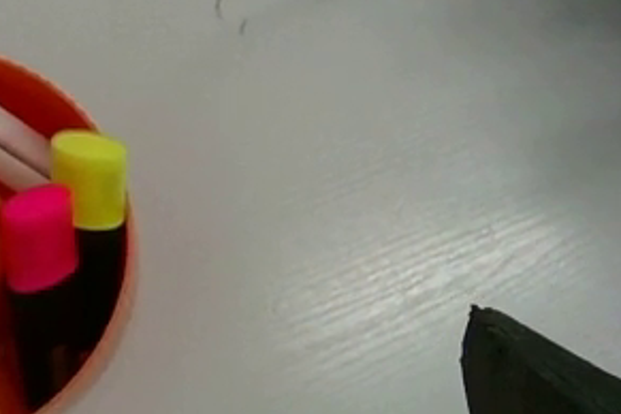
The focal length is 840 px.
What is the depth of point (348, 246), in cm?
40.3
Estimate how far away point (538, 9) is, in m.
0.44
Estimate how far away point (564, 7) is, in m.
0.44
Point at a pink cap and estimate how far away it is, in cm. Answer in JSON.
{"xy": [39, 216], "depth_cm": 27.6}
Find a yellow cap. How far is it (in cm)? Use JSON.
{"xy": [86, 158], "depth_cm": 27.9}
